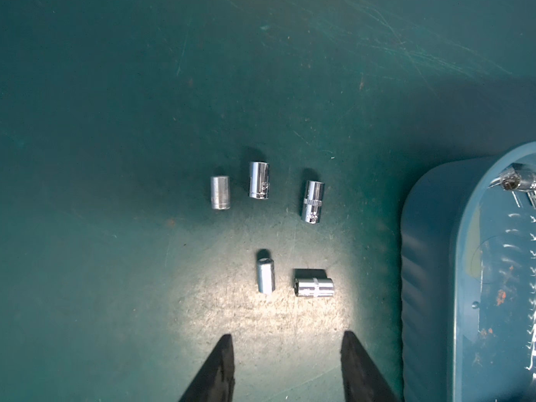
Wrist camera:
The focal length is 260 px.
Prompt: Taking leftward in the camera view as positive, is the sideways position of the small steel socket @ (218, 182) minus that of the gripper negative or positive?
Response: positive

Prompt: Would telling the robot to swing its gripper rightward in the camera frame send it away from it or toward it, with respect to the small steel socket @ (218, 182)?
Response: away from it

